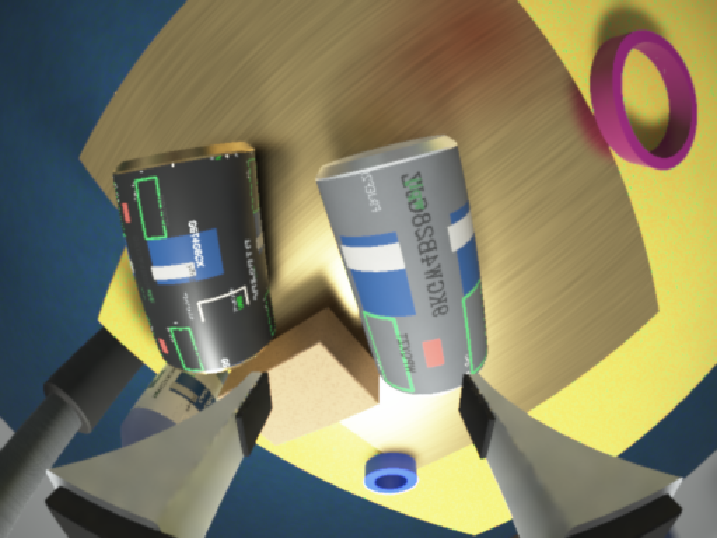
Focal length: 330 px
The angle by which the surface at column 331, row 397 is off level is 0 deg.
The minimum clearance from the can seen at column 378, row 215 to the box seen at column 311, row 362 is 14 millimeters.
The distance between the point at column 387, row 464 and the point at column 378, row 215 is 243 millimeters.
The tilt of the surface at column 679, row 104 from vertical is 0 deg.
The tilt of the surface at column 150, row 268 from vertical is 83 deg.
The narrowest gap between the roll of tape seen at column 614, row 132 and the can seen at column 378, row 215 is 108 millimeters.
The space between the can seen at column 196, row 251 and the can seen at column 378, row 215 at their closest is 31 millimeters.
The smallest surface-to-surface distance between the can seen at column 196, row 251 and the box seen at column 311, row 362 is 15 millimeters.
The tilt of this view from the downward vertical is 23 deg.
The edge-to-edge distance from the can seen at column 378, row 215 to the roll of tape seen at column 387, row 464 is 136 millimeters.
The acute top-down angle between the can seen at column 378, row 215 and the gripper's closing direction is 74 deg.
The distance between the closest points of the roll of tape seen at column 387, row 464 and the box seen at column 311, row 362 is 95 millimeters.
